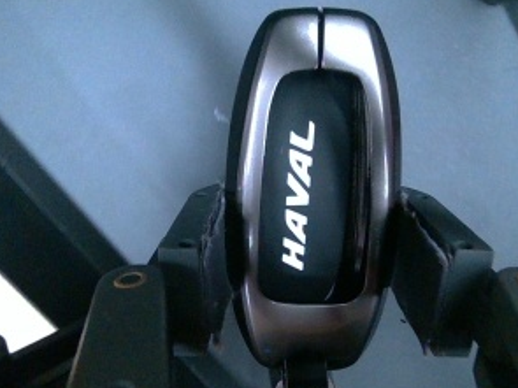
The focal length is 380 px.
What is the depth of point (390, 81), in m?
0.07
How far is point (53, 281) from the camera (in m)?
0.10
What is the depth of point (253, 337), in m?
0.08
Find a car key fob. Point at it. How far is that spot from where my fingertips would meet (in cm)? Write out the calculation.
Where the fingertips would meet: at (307, 223), depth ≈ 11.2 cm
Car key fob: at (315, 169), depth ≈ 7.8 cm
Ahead = object depth − fingertip depth = 7.8 − 11.2 = -3.4 cm
Right of the fingertips ≈ -0.1 cm
Down from the fingertips ≈ -1.3 cm
Straight-line distance = √(ahead² + right² + down²) = √((-3.4)² + (-0.1)² + (-1.3)²) = 3.6 cm
